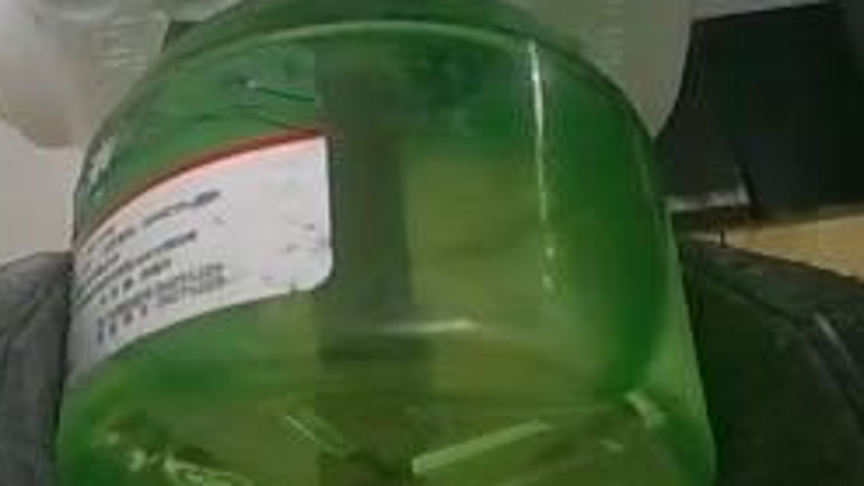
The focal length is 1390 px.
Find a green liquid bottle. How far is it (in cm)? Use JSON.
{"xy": [386, 382], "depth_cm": 7.2}
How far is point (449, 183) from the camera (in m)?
0.076
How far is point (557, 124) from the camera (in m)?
0.080
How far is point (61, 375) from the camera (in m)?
0.087
